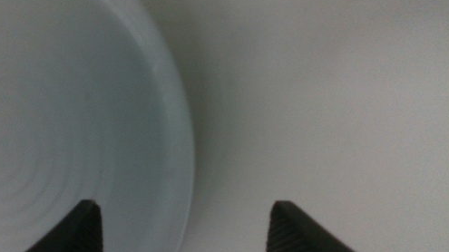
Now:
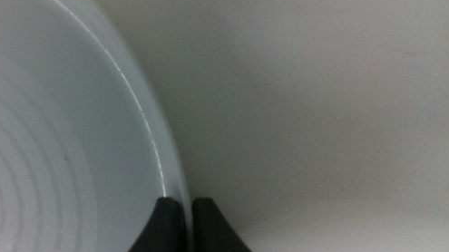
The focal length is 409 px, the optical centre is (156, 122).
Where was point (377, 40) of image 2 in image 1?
out of view
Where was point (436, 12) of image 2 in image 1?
out of view
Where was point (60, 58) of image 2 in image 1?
out of view
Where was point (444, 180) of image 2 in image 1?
out of view
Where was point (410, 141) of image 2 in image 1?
out of view
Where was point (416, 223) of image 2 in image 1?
out of view
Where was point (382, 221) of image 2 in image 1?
out of view
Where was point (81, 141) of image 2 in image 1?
out of view
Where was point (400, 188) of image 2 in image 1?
out of view
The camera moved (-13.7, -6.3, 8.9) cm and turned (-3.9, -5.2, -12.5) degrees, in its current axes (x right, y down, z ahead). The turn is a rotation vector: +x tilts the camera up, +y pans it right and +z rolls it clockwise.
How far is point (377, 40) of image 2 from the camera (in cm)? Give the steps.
In image 1: out of view, so can't triangulate
Depth ~ 10.2 cm
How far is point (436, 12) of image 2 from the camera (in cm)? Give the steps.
In image 1: out of view, so can't triangulate
Depth ~ 9.8 cm
